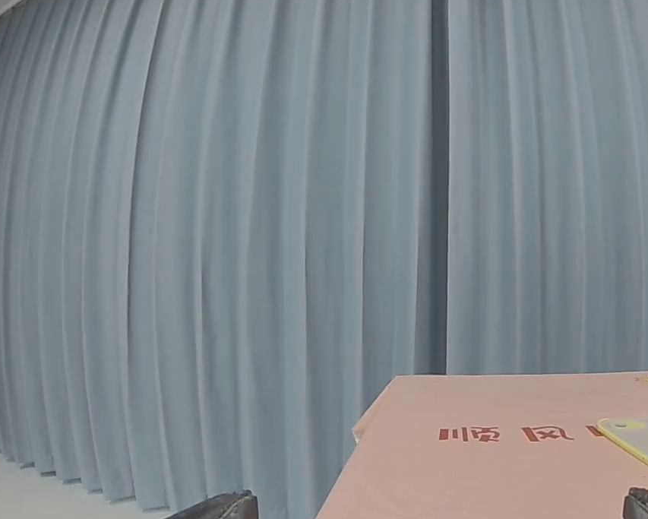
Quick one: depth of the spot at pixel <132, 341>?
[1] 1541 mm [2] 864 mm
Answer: [1] 1541 mm
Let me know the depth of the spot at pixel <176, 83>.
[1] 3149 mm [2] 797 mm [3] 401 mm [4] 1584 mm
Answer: [4] 1584 mm
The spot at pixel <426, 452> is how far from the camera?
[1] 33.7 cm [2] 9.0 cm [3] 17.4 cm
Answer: [1] 33.7 cm
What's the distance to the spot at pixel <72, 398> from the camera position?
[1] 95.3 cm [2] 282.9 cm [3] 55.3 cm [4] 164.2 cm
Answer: [4] 164.2 cm
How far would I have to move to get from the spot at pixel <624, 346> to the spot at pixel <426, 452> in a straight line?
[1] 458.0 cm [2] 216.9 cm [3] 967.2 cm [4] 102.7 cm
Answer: [4] 102.7 cm
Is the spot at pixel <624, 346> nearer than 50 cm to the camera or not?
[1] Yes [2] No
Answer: [2] No
